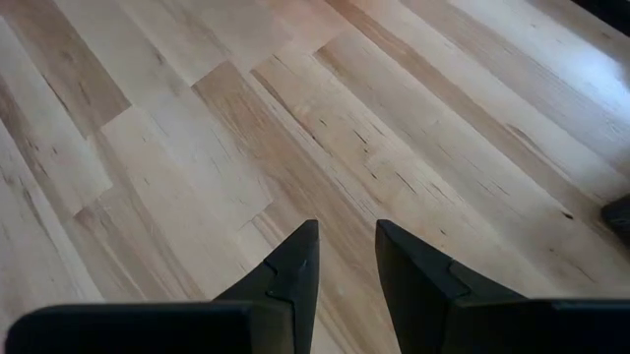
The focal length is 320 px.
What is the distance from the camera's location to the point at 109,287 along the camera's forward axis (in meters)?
0.208

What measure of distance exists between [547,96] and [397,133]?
0.366ft

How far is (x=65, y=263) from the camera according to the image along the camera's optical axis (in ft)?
0.707

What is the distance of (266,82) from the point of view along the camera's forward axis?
9.77 inches

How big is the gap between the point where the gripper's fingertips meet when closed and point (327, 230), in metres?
0.101

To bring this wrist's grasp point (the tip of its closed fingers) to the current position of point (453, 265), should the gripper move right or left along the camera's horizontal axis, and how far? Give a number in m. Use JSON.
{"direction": "right", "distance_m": 0.020}

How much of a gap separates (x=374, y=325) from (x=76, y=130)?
10.30 inches

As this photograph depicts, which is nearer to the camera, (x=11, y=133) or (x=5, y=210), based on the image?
(x=5, y=210)

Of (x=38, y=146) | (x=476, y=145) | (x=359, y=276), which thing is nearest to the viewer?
(x=359, y=276)

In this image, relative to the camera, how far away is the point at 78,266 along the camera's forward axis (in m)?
0.214

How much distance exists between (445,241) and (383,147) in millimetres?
74

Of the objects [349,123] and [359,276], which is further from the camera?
[349,123]

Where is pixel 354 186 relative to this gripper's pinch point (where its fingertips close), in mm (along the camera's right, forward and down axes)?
(14, 108, -13)

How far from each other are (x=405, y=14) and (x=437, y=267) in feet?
0.812

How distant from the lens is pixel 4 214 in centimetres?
23.0

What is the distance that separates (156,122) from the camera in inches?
9.62

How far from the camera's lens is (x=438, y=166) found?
217 millimetres

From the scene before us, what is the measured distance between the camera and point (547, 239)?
0.646 ft

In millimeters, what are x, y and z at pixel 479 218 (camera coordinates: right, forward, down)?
(103, 204, 26)

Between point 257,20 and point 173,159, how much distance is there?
13.6 cm

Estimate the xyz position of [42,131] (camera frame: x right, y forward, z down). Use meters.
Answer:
(-0.217, 0.249, -0.037)

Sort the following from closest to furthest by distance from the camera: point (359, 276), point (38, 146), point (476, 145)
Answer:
1. point (359, 276)
2. point (476, 145)
3. point (38, 146)

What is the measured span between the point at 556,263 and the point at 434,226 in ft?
0.243

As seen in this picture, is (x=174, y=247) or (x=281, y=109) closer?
(x=174, y=247)

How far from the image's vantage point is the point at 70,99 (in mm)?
257

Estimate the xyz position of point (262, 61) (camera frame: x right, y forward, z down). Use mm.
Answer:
(-45, 254, -93)

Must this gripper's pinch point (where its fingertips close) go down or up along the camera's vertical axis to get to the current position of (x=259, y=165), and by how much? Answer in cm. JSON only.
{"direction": "up", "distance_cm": 2.7}
